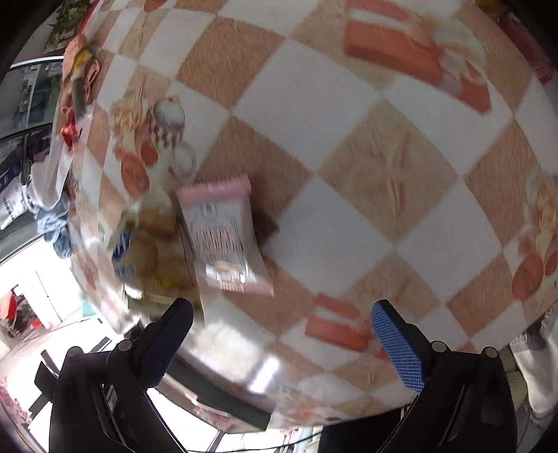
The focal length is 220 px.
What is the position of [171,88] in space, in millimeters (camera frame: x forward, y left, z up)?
(114, 80, 109)

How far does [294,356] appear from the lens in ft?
0.596

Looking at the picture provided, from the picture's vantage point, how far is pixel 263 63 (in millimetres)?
95

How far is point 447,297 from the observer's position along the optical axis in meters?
0.115

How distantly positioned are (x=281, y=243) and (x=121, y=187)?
6.62 inches

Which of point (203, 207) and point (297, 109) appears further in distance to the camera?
point (203, 207)

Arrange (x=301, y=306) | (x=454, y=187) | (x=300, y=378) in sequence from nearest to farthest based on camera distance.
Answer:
(x=454, y=187)
(x=301, y=306)
(x=300, y=378)

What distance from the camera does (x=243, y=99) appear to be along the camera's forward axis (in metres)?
0.108

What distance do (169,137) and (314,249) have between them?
0.428 ft

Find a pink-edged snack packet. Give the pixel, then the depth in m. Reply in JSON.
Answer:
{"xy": [227, 237], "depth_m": 0.127}

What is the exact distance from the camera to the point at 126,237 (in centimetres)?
12.2

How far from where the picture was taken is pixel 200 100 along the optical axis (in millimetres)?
114

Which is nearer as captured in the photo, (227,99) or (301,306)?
(227,99)

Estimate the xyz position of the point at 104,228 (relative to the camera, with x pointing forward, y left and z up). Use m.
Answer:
(0.201, 0.219, 0.011)

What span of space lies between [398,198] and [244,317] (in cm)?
15.0

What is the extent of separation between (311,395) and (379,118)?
0.280 metres

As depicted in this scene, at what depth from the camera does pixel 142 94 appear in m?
0.121

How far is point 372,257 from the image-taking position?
0.405ft
